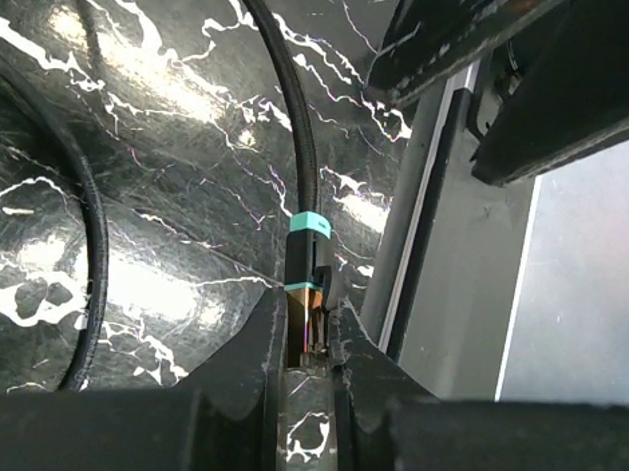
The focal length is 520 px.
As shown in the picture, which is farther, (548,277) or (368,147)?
(548,277)

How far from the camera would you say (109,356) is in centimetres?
23.3

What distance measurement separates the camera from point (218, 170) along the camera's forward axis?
10.75 inches

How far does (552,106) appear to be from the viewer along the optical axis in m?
0.125

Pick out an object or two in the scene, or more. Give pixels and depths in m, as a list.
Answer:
- plug (307,270): 0.136 m

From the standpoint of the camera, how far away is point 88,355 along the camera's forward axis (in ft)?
0.728

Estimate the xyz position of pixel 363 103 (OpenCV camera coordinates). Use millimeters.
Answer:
(32, -87, 344)

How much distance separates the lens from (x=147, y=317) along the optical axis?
245 mm

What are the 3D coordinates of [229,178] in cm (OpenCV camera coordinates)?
(-4.5, -3.0, 27.7)

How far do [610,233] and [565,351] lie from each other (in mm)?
170

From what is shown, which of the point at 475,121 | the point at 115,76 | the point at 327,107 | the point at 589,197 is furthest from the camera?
the point at 589,197

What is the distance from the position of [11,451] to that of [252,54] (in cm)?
28.3

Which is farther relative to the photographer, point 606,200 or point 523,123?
point 606,200

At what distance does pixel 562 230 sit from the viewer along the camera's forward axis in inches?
20.08

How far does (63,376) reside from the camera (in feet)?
0.723

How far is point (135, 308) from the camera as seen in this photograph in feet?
0.792

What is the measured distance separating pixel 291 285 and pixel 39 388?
142 mm

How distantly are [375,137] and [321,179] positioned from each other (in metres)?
0.058
